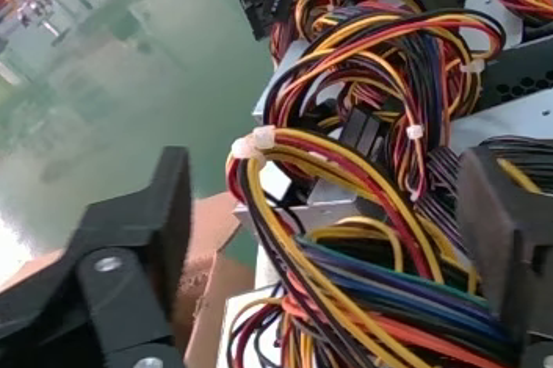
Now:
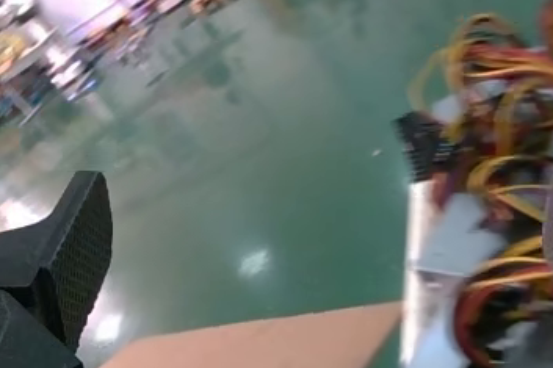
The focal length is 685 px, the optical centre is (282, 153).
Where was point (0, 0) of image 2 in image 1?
out of view
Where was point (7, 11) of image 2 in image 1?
out of view
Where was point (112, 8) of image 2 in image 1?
out of view
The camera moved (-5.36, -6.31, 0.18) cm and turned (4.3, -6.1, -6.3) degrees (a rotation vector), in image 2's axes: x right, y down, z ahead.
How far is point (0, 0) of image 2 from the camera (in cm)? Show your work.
Match in image 1: out of view, so can't triangulate
Depth: about 799.5 cm
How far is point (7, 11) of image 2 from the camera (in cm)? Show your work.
Match in image 1: out of view, so can't triangulate
Depth: about 795.4 cm
